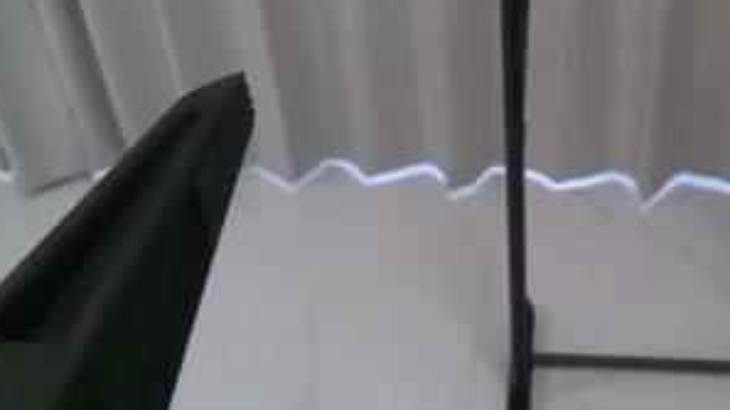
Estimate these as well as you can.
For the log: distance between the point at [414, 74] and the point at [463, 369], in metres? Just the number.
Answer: 0.66
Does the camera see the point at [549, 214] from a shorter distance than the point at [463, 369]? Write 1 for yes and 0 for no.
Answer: 0
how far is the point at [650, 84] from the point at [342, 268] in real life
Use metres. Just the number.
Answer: 0.74
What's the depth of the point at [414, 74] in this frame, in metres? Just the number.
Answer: 1.73
